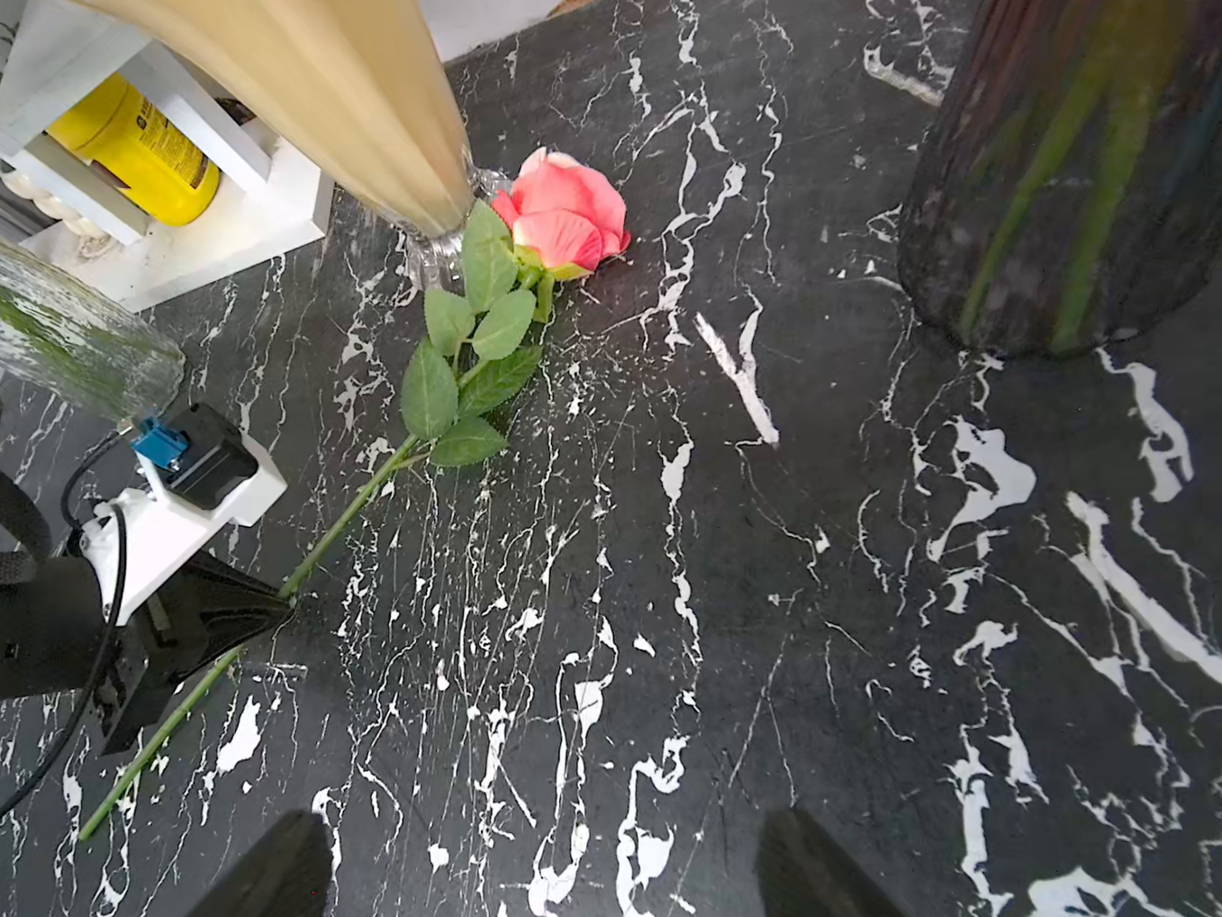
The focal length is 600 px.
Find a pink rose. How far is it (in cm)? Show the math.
Location: (567, 207)
Opposite edges: (519, 252), (606, 178)
Size in pixels = sqrt((606 - 519)^2 + (252 - 178)^2) = 114 px
Physical size ≈ 6.0 cm
Depth = focal length * physical size / size in pixels = 600 * 6.0 / 114 = 31.6 cm
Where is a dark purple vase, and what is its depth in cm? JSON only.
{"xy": [1090, 162], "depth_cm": 17.5}
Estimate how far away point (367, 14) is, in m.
0.255
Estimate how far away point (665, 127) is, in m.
0.369
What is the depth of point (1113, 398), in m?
0.231
